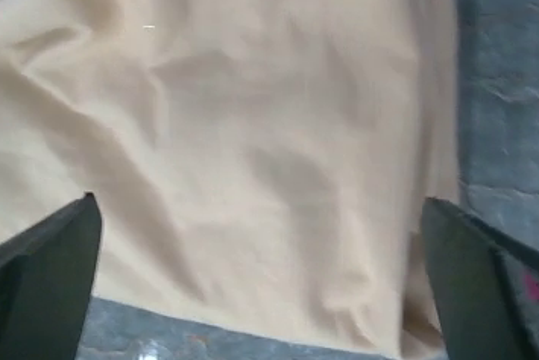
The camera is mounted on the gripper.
left/right shift for the tan cloth at (173, 8)	left 0.034m
